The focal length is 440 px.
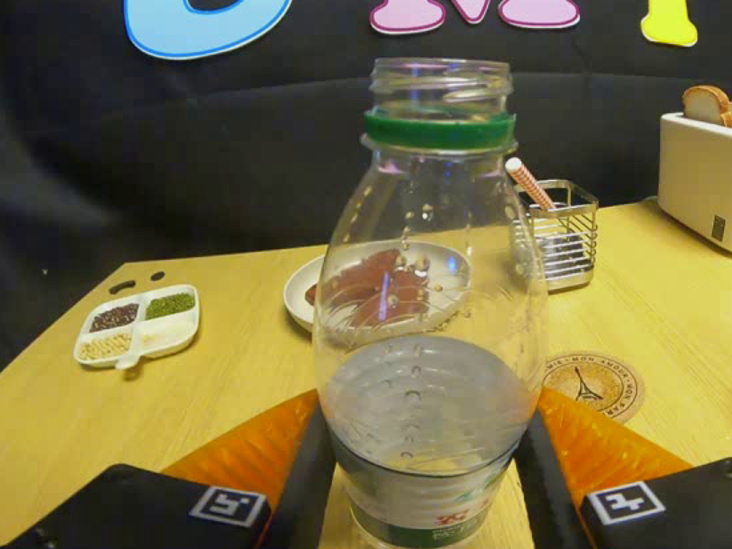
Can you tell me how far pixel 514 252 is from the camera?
0.09m

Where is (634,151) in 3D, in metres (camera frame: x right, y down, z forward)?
(0.486, -0.247, 0.658)

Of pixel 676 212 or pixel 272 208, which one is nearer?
pixel 676 212

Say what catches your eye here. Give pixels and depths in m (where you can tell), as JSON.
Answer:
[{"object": "round brown coaster", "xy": [595, 385], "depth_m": 0.276}, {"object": "clear plastic bottle", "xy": [428, 301]}, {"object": "wooden table", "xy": [208, 408], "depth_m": 0.316}, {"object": "wire holder", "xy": [564, 232]}]

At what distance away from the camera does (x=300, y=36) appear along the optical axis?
530mm

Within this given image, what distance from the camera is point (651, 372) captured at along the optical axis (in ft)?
0.90

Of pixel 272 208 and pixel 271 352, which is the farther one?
pixel 272 208

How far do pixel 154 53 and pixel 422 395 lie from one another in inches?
26.29

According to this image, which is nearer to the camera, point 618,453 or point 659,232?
point 618,453

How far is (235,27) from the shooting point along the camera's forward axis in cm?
51.4

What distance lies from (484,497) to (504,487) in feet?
0.37

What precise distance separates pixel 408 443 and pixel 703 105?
59.1 cm

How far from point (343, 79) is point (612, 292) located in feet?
1.57

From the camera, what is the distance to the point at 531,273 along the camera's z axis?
96 mm

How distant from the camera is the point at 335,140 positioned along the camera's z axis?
1.991 feet

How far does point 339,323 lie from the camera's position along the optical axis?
0.331ft

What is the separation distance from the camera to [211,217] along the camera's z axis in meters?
0.66

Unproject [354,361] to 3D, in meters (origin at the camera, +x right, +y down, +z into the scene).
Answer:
(-0.003, 0.024, 0.102)
